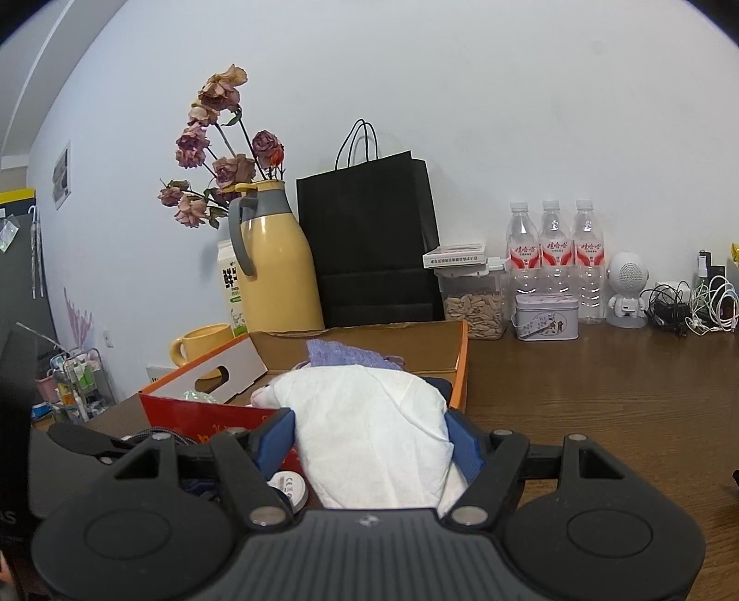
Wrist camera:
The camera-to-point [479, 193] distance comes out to 23.3 in.
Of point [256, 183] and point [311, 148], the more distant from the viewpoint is point [311, 148].
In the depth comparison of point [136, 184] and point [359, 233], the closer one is point [359, 233].
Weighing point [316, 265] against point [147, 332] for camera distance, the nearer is point [316, 265].
